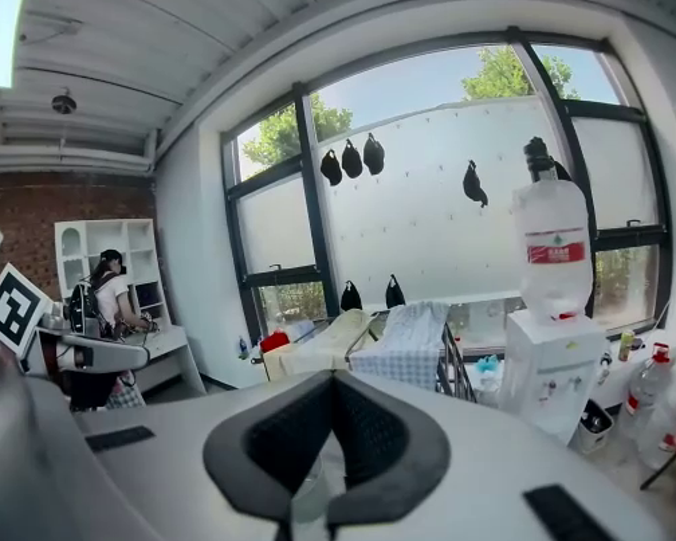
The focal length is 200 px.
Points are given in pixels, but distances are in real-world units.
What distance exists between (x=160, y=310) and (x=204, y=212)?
1.246 m

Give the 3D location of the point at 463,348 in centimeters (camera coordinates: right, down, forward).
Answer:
(84.9, 52.3, 119.5)

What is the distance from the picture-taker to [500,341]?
109.9 centimetres

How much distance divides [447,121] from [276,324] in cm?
204.4

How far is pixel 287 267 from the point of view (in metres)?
1.587

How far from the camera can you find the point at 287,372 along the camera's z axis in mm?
690

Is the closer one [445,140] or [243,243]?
[445,140]

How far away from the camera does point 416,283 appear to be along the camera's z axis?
1.246 m

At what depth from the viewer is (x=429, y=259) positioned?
3.909ft

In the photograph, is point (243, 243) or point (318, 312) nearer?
point (318, 312)

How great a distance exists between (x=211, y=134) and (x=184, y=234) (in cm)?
99.7

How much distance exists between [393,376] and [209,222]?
5.839 feet

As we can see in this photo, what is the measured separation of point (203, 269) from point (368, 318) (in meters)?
1.509

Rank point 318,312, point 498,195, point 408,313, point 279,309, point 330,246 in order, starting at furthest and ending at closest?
point 279,309
point 318,312
point 330,246
point 498,195
point 408,313

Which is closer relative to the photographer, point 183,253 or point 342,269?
point 342,269

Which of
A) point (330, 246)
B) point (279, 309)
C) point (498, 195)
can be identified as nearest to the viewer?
point (498, 195)

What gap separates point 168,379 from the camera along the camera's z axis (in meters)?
1.766

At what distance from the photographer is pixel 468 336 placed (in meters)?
1.184

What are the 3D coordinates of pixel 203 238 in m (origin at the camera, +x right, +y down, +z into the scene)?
(-1.147, -0.278, 1.528)

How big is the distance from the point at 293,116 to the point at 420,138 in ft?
3.334

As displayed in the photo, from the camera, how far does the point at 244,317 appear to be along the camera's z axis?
177.8 centimetres

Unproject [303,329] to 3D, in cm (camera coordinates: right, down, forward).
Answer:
(-18.5, 32.0, 106.2)

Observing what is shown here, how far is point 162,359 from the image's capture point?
69.58 inches
